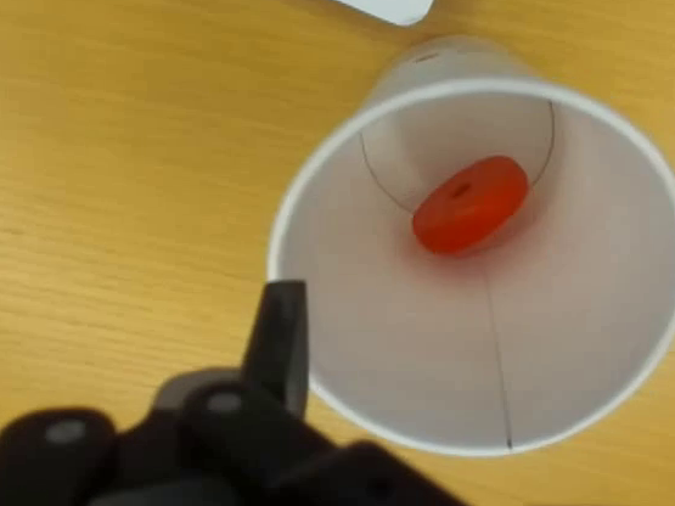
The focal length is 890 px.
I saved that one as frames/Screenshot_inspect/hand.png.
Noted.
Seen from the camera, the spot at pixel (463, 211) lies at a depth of 26.8 centimeters.
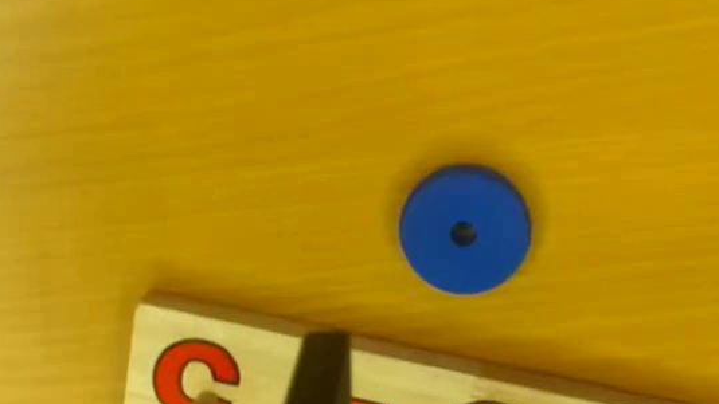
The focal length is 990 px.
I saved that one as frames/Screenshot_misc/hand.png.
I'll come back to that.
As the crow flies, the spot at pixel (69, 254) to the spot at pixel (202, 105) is 6.5 centimeters.
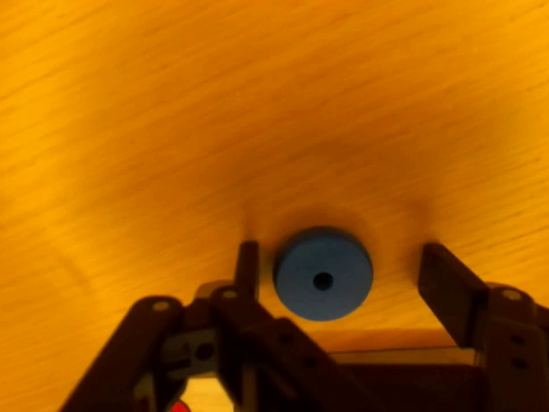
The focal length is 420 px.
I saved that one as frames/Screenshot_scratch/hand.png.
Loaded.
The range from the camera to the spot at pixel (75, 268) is 16.8 centimeters.
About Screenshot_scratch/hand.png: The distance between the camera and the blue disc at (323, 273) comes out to 16.7 centimeters.
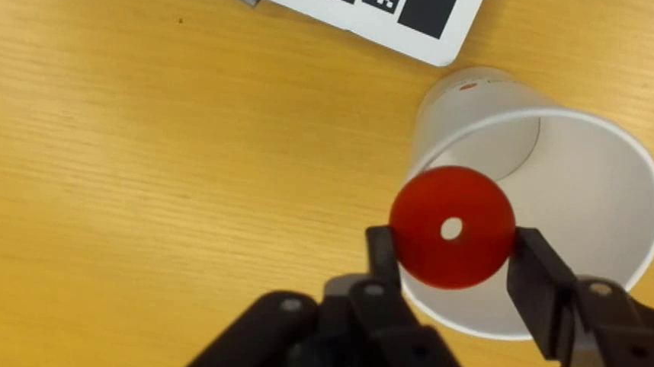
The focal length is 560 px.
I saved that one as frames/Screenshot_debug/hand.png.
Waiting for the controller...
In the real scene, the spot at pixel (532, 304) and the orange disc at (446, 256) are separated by 2.7 centimeters, point to point.
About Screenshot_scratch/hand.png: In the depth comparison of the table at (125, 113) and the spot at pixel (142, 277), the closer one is the table at (125, 113).
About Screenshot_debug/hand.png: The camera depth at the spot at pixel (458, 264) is 16.2 centimeters.
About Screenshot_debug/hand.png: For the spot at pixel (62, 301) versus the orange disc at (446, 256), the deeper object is the spot at pixel (62, 301).
